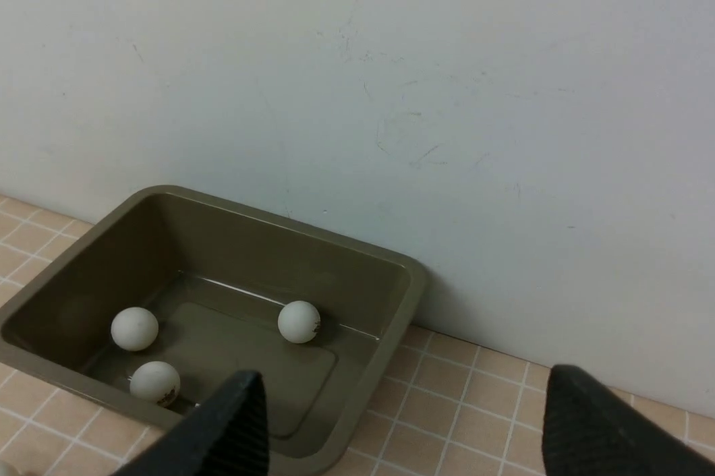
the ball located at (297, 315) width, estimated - 4 centimetres.
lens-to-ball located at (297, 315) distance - 57 centimetres.
